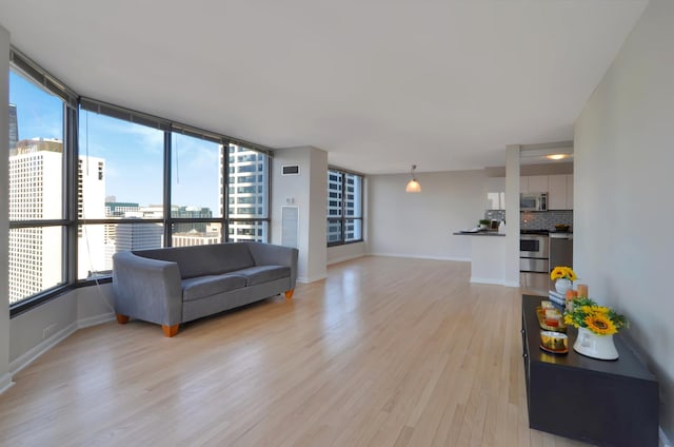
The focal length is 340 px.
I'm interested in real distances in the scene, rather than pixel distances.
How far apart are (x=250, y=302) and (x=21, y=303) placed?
86.3 inches

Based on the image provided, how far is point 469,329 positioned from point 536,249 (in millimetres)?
4707

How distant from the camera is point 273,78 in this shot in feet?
10.3

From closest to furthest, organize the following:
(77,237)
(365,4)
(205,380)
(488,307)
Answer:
(365,4) < (205,380) < (77,237) < (488,307)

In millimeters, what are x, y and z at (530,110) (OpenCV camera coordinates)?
(2297, -1345, 4027)

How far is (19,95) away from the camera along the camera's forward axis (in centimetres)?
286

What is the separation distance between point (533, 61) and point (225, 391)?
138 inches

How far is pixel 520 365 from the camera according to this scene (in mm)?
2867

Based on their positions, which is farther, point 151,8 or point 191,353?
point 191,353

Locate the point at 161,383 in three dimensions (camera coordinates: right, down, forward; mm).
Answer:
(-1298, 1181, 2508)

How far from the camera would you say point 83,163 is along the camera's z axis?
3.78 metres

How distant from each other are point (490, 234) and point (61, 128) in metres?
6.52

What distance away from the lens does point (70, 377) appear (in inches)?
101

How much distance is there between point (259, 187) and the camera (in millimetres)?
6465

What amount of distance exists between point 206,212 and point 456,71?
4.02 m

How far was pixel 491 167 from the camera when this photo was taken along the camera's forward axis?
869 centimetres

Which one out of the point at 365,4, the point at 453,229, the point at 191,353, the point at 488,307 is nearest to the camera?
the point at 365,4

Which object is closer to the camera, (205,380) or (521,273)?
(205,380)

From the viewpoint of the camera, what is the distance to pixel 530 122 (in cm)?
457

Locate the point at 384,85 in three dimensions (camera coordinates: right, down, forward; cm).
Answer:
(46, -133, 329)

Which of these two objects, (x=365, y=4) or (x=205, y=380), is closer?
(x=365, y=4)

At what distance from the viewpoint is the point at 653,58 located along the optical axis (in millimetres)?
1995

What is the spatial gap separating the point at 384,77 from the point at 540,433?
2886mm
